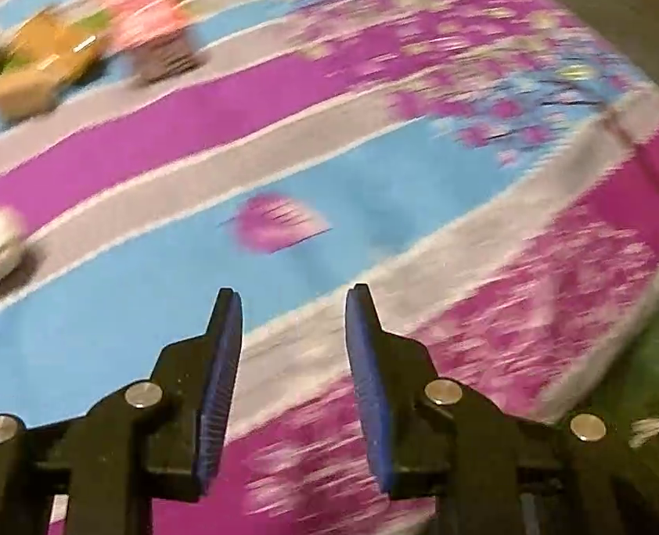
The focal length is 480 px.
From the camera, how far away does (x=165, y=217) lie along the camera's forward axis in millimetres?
254

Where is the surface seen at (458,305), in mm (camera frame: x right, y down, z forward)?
(66, 21, 240)

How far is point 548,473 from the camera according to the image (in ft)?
0.226

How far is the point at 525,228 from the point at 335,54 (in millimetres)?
198

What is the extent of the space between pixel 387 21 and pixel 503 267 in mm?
249

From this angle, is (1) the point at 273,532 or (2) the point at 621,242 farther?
(2) the point at 621,242

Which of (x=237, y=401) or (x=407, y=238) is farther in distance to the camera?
(x=407, y=238)

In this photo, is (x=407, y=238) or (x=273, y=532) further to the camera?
(x=407, y=238)

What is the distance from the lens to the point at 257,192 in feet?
0.883

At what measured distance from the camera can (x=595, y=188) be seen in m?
0.282

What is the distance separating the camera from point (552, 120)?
12.30 inches

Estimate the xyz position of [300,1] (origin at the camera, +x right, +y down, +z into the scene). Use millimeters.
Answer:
(-24, -240, 388)

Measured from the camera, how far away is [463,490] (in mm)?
62

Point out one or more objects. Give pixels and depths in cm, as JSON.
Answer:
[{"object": "floral bedspread", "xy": [151, 157], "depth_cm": 28.0}]

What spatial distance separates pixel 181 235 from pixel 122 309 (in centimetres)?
5.2

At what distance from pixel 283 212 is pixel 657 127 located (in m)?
0.310

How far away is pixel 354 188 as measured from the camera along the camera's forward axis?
0.277 metres

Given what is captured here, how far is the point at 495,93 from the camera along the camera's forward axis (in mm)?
328
